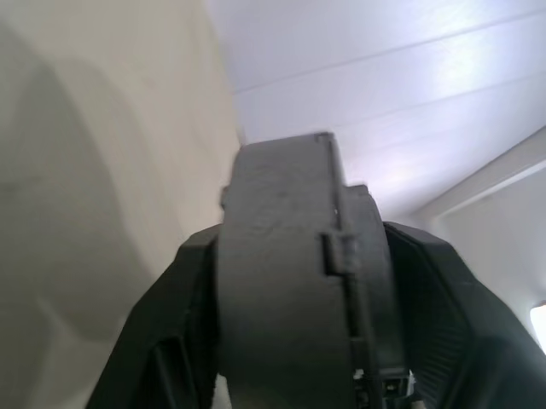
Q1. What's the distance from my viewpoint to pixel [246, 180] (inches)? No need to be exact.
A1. About 4 inches.

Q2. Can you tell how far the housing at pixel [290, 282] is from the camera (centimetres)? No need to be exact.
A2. About 7 centimetres.

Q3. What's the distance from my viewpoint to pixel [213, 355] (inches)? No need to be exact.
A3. About 3 inches.

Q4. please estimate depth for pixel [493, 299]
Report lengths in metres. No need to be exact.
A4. About 0.06 metres.

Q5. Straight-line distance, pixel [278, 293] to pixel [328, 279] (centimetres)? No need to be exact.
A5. About 1 centimetre.

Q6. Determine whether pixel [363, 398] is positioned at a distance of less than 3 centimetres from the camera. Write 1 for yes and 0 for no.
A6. 0

